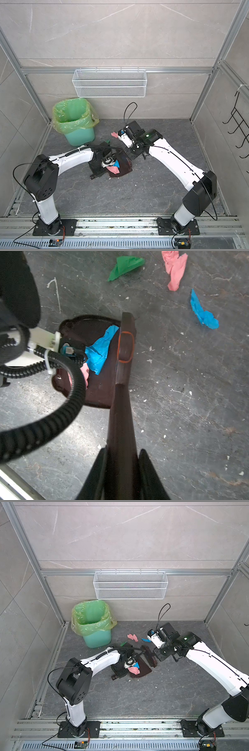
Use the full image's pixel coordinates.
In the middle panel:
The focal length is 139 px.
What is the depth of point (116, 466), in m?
0.075
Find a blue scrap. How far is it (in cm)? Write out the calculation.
Location: (100, 352)
Endpoints: (89, 368), (108, 327)
Size in the image = sqrt((108 - 89)**2 + (368 - 327)**2) = 45 px
Physical size ~ 8.8 cm
Depth = focal length * physical size / size in the image = 139 * 8.8 / 45 = 27.2 cm
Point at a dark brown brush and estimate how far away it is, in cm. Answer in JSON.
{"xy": [123, 354], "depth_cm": 15.2}
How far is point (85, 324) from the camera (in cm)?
28.2
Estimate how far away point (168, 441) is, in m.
0.303
